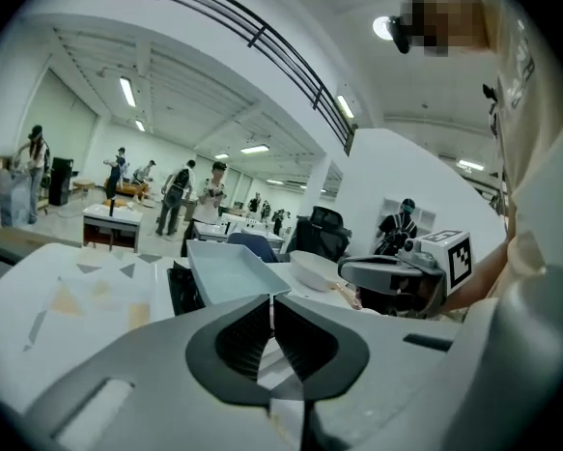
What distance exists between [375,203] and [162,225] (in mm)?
4609

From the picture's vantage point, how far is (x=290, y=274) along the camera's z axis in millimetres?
667

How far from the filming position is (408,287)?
13.0 centimetres

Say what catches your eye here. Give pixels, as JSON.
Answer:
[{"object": "pan", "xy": [224, 269]}]

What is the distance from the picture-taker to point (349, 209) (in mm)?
3238

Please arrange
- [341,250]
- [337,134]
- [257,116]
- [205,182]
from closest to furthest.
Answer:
[341,250] < [205,182] < [257,116] < [337,134]

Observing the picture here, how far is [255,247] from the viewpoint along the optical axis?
2.917 feet

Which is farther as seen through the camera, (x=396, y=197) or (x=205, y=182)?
(x=396, y=197)

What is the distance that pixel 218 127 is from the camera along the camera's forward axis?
124.40 inches

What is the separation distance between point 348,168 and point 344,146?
0.69m

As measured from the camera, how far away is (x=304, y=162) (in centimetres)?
382.7

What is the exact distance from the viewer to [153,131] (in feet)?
12.07

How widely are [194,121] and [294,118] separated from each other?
2.99 m

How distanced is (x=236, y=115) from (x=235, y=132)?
37.82 inches

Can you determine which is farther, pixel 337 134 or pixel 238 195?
pixel 238 195

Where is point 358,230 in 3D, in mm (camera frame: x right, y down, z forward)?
(1715, 106, 3041)

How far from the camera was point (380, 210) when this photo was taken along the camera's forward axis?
283.1 centimetres

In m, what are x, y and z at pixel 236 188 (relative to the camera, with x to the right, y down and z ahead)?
(-1.892, -1.543, 5.843)
